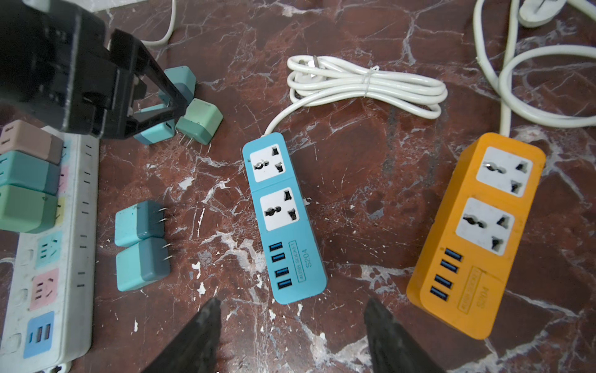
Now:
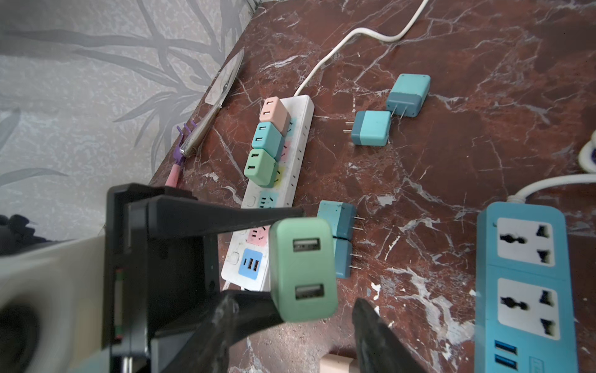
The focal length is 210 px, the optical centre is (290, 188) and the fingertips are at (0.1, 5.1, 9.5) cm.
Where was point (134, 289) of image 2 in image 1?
out of view
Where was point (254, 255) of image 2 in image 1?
[43, 321]
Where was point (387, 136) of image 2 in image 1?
[174, 127]
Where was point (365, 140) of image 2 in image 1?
[149, 136]
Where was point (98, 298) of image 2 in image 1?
out of view
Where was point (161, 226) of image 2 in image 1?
out of view
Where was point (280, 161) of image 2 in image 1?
[59, 193]
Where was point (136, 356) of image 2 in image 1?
out of view
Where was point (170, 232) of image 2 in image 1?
out of view
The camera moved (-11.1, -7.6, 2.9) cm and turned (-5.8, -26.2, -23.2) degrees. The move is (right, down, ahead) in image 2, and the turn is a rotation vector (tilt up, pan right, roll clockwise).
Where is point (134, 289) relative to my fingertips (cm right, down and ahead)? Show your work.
In image 1: out of view, so can't triangulate
Depth ~ 10.1 cm
Right of the camera ~ -7.5 cm
Down from the camera ~ 4.6 cm
Offset = (right, down, depth) - fingertips = (-7.5, 4.6, 10.1) - (0.1, 5.1, 9.5) = (-7.6, -0.5, 0.6) cm
Between the fingers? no
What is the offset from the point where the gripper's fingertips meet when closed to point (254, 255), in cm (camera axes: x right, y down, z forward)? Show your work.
In image 1: (43, 321)
Lens distortion: small
With the camera's turn undone = (43, 321) rotated by (5.8, 26.2, 23.2) degrees = (186, 202)
Disparity in x = 186 - 254 = -68 px
Pixels from centre = 186 - 290 = -104 px
Depth = (focal length * move right - pixels from centre * move ahead) / disparity = (210 * (-11.1) - (-104) * 2.9) / (-68) = (-2331 - (-301.6)) / (-68) = -2029.4 / (-68) = 29.8 cm
Right of the camera ~ -5.2 cm
Down from the camera ~ 9.0 cm
Offset = (right, down, depth) - fingertips = (-5.2, 9.0, 29.8) - (0.1, 5.1, 9.5) = (-5.3, 3.9, 20.3) cm
Between the fingers? no
